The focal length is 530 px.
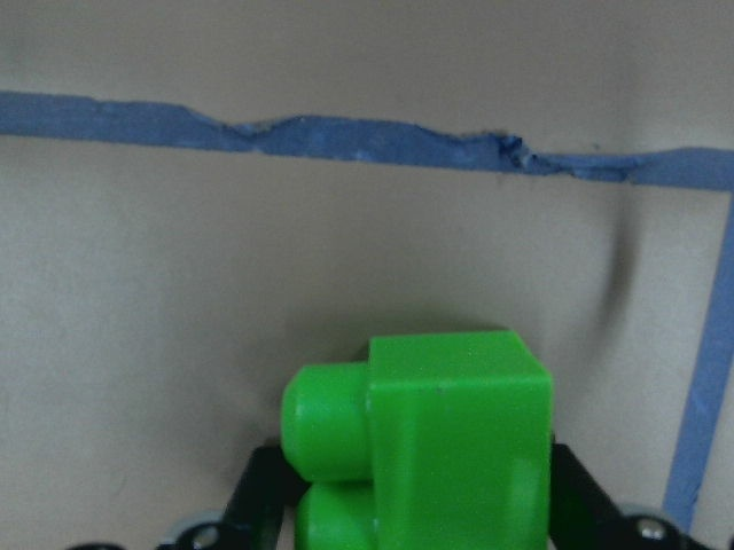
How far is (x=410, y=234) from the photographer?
0.437ft

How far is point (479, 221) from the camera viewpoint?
0.133 meters

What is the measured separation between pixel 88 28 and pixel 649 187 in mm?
138

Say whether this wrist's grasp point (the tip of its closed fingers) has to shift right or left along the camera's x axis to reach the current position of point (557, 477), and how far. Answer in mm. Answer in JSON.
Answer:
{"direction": "right", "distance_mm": 35}

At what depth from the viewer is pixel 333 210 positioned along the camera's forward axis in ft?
0.432

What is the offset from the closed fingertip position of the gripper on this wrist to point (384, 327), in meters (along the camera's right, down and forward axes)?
(-0.008, -0.044, -0.021)

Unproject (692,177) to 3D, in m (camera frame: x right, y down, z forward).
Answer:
(0.079, -0.024, 0.130)

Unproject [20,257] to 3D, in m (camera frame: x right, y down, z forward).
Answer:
(-0.088, -0.005, 0.134)

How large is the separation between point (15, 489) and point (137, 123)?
0.109 meters

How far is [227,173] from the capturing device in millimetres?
130

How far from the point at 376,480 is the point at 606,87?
10.4cm

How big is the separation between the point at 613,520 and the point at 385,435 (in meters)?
0.051

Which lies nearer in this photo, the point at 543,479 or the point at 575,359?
the point at 543,479

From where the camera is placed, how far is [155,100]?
0.126 metres

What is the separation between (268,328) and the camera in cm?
13.9

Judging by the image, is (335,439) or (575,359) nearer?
(335,439)

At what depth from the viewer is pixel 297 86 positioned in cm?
12.5

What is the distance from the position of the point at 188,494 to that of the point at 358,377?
69 millimetres

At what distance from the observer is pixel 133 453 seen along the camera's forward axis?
0.481ft

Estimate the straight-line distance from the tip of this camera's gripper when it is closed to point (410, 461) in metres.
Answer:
0.053

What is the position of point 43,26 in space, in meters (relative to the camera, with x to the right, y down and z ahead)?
(-0.075, -0.057, 0.122)

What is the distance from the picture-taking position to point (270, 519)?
0.130 meters

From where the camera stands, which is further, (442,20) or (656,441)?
(656,441)

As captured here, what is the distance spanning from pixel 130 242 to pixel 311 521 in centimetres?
8.1
